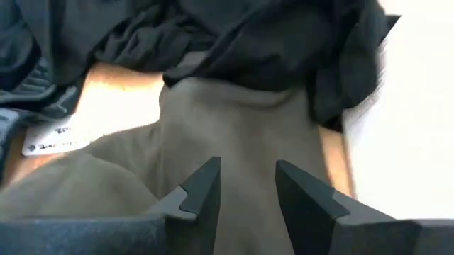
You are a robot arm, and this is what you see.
How far must the jaws travel forward to reach the level of the olive-green garment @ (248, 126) (inches)? The olive-green garment: 2.5 inches.
